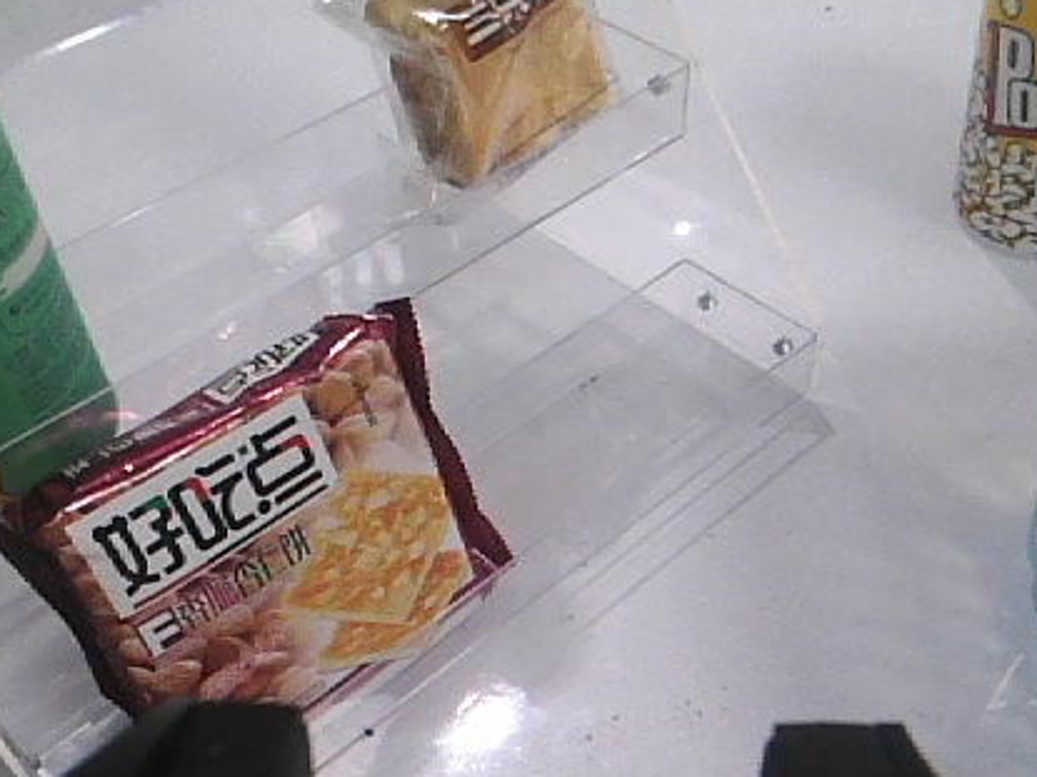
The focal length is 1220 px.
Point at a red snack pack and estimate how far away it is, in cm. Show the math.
Pixel: (278, 540)
Edge pixels: (82, 648), (449, 439)
Apparent span = √((449 - 82)² + (648 - 439)²) = 422 px
Physical span ≈ 13.7 cm
Distance = focal length × physical span / apparent span = 1220 × 13.7 / 422 = 39.6 cm
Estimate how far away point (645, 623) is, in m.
0.466
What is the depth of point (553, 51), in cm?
44.8
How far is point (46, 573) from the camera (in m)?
0.352
